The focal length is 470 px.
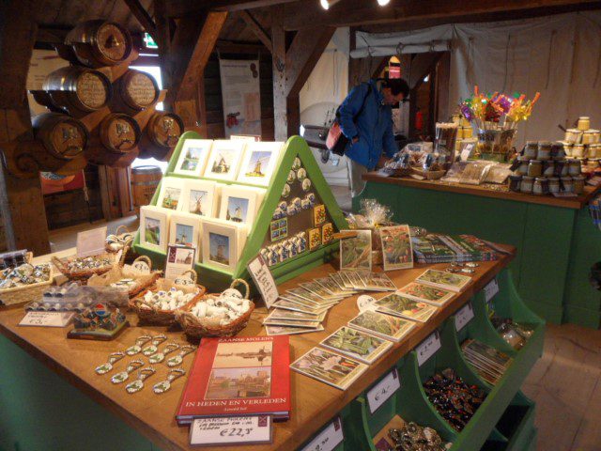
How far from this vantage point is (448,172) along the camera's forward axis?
4.04 metres

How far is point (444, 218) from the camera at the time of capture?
3893 millimetres

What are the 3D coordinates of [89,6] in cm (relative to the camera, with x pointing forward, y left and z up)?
(582, 259, 270)

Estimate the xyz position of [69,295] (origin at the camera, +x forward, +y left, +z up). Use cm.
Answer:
(180, 88, -27)

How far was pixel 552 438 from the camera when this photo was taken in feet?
7.74

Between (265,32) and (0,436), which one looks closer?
(0,436)

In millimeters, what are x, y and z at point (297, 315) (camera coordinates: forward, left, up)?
(1725, 12, -327)

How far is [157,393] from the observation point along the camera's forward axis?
1.29m

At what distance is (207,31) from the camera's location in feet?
13.1

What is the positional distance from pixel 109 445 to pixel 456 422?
1.24 metres

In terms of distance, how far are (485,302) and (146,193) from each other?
17.2 ft

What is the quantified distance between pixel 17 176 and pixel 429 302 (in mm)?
2878

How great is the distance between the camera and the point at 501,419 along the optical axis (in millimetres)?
2252

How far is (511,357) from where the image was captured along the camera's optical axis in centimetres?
209

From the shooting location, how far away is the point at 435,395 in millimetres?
1913

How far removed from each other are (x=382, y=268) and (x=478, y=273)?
1.37ft

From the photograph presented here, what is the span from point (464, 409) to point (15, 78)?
10.5ft

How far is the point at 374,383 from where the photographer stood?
62.0 inches

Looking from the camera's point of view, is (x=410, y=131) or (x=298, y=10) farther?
(x=410, y=131)

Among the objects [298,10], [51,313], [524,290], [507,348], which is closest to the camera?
[51,313]

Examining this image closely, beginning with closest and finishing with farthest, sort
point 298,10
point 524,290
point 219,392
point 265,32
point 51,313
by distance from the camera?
point 219,392 < point 51,313 < point 524,290 < point 298,10 < point 265,32

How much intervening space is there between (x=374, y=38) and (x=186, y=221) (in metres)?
6.08

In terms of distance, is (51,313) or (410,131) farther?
(410,131)
